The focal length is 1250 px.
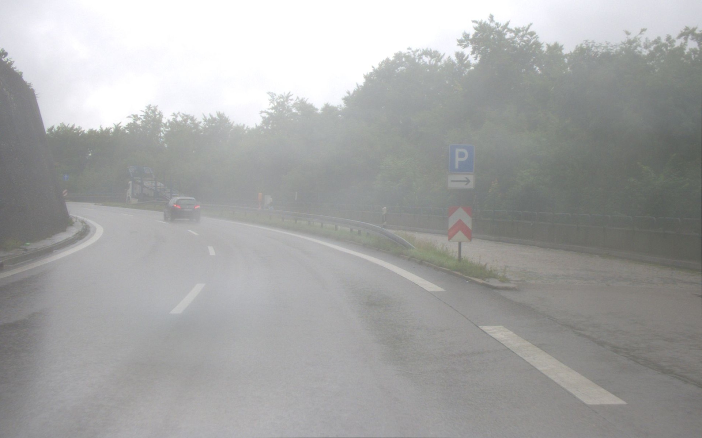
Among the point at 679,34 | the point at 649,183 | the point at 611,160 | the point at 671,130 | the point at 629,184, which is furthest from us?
the point at 679,34

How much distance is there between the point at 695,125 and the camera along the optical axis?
49732 millimetres

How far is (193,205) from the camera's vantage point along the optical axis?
73.1m

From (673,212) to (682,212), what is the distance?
30 centimetres

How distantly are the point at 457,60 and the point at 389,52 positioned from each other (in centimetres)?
145

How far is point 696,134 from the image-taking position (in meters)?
49.8

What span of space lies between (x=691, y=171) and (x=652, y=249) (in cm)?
921

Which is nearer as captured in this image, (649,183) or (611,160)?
(649,183)

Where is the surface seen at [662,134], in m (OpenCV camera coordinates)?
(12.84, -3.26, 51.26)

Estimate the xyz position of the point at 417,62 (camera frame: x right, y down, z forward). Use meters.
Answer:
(1.46, -3.21, 26.60)

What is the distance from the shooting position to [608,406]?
942cm

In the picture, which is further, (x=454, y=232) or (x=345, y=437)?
(x=454, y=232)

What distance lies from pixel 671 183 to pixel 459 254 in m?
21.5

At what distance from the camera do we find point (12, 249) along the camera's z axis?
3214 centimetres

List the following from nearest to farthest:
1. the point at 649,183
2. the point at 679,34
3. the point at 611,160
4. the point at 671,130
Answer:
the point at 649,183 < the point at 671,130 < the point at 611,160 < the point at 679,34

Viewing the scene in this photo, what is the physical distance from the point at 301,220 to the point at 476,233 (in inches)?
147

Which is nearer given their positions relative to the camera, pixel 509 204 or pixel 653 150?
pixel 509 204

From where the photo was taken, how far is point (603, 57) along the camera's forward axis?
184 ft

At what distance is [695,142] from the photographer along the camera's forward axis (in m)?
50.9

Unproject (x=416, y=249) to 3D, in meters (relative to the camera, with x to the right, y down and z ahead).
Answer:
(1.79, 0.91, 33.21)

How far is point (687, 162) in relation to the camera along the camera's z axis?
50.4 metres

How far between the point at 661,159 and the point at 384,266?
32.5 m

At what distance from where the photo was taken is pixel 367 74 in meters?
26.7
